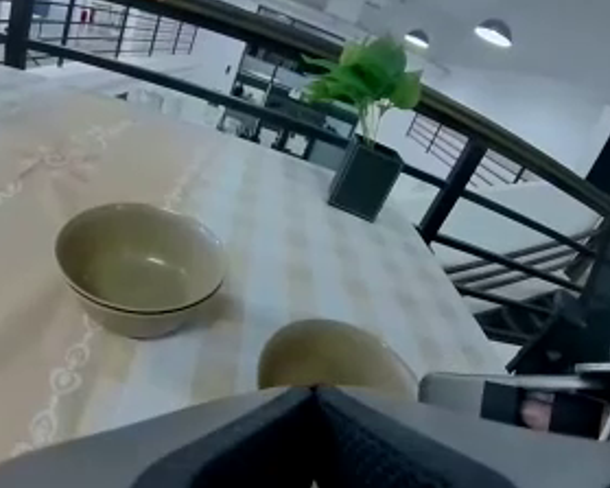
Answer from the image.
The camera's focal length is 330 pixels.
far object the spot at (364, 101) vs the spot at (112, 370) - the spot at (364, 101)
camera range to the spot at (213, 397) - 0.203 m
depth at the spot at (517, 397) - 0.133 m
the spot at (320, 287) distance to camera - 0.351 m
